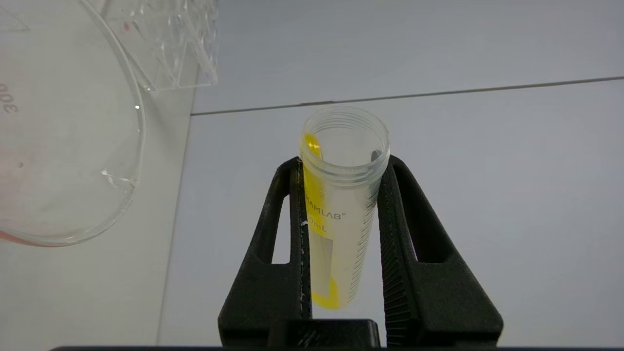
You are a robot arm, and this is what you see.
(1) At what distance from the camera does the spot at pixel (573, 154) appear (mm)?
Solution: 364 millimetres
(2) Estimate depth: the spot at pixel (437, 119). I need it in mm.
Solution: 402 millimetres
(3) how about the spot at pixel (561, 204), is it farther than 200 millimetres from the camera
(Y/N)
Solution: Y
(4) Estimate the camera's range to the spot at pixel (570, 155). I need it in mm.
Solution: 364 millimetres
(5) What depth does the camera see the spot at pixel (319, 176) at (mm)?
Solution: 94 millimetres
